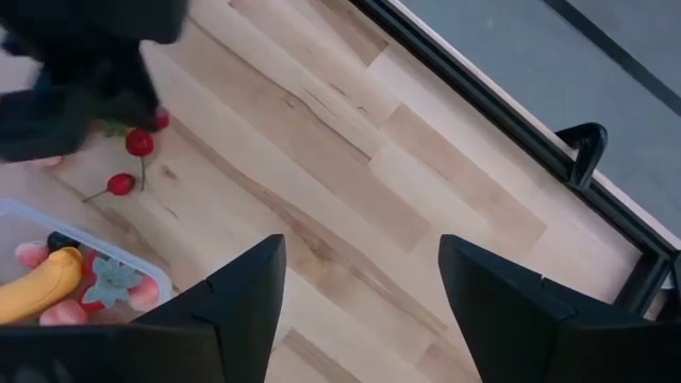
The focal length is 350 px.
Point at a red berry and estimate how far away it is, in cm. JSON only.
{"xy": [138, 138], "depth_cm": 33.4}
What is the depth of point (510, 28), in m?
1.47
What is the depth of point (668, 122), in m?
1.51
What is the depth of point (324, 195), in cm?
37.3
